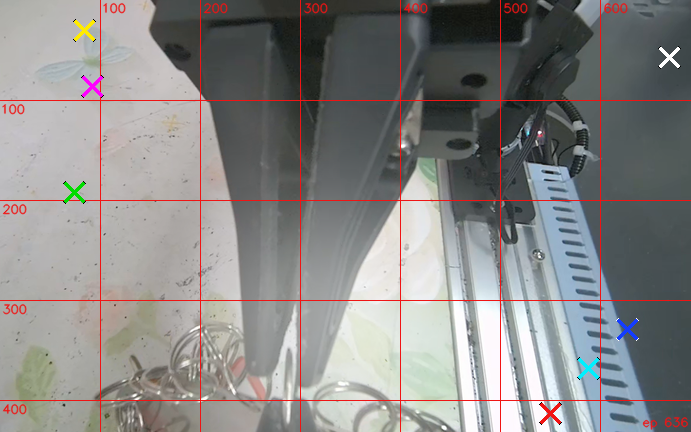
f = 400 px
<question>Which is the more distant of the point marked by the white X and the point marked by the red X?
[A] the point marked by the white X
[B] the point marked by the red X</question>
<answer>[A] the point marked by the white X</answer>
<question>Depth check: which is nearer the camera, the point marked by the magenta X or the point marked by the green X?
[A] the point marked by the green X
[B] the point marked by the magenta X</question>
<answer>[A] the point marked by the green X</answer>
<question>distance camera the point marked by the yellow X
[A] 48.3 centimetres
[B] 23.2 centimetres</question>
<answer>[A] 48.3 centimetres</answer>
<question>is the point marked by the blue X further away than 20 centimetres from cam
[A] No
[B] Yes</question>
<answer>[B] Yes</answer>
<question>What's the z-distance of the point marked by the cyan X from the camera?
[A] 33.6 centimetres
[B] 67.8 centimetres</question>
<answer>[A] 33.6 centimetres</answer>
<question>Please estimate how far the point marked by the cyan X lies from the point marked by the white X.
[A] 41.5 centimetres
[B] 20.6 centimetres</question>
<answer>[A] 41.5 centimetres</answer>
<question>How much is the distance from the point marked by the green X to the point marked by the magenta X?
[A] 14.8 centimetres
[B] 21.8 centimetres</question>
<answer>[A] 14.8 centimetres</answer>
